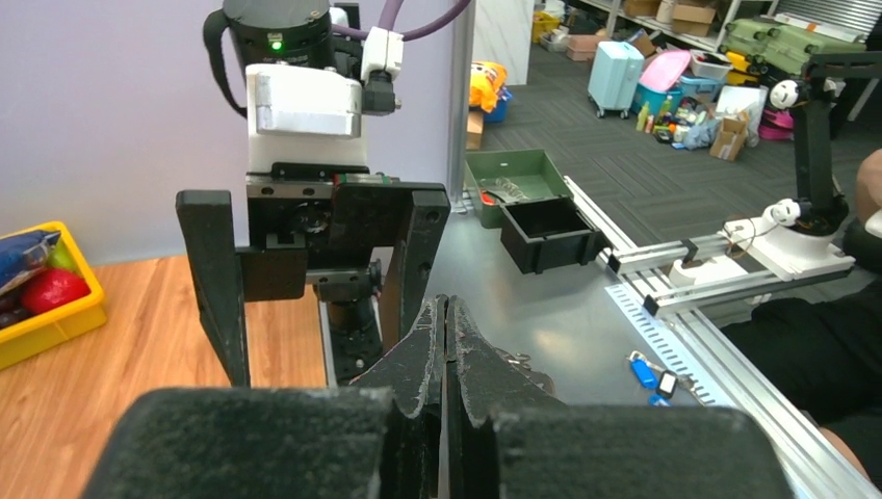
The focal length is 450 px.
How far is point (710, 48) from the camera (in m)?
3.656
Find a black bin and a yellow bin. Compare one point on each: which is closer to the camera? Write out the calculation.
Black bin: at (549, 238), depth ≈ 73.6 cm
Yellow bin: at (50, 327), depth ≈ 59.7 cm
Depths: 59.7 < 73.6
Answer: yellow bin
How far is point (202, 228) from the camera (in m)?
0.199
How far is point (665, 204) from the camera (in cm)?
251.0
